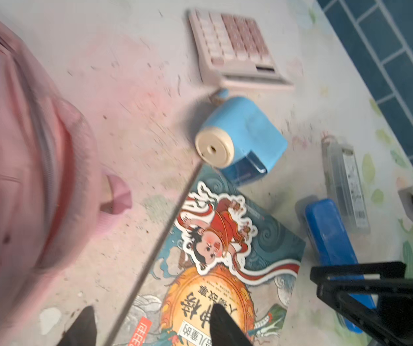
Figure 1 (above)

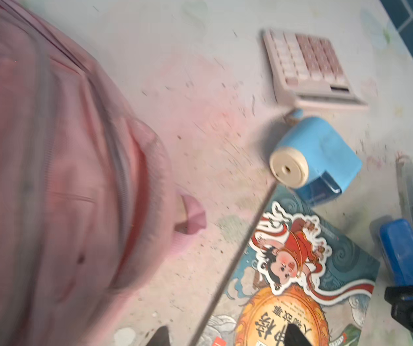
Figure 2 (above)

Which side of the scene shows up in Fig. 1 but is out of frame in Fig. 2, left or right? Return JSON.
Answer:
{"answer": "right"}
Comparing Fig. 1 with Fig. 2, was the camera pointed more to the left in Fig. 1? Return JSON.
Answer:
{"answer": "no"}
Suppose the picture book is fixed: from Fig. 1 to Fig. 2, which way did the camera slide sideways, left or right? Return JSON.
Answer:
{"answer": "left"}
